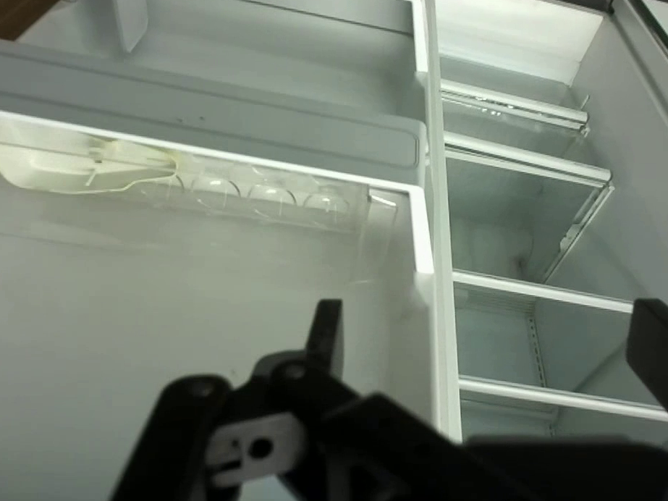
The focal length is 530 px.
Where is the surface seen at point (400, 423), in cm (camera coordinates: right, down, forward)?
(1.2, 3.0, 9.1)

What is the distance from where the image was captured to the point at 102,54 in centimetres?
68.0

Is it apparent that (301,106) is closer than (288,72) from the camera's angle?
Yes

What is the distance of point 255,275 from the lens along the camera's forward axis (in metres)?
0.50

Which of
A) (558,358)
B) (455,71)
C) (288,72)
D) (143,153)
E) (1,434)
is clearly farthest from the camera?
(455,71)

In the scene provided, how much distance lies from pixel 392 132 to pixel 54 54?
0.26 meters

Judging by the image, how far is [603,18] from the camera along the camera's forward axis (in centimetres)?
131.2

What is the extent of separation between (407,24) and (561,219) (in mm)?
787

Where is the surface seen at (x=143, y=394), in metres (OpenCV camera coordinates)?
(-0.146, 0.111, 0.425)

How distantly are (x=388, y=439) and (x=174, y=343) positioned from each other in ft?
1.29

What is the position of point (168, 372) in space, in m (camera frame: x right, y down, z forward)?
(-0.131, 0.098, 0.438)

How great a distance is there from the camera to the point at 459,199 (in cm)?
144.2

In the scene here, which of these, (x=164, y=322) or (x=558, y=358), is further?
(x=558, y=358)

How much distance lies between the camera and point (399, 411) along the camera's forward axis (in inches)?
3.74

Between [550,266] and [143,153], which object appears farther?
[550,266]

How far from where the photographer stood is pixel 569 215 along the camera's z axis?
1245 mm

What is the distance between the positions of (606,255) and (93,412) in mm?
1030

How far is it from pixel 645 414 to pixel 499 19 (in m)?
1.04

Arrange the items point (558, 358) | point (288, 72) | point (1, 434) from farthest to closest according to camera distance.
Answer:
point (558, 358), point (288, 72), point (1, 434)

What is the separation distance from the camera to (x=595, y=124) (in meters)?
1.26

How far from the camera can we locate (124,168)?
0.46 meters

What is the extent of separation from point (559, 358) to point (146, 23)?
3.525ft

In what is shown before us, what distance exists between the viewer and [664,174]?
95.9 centimetres
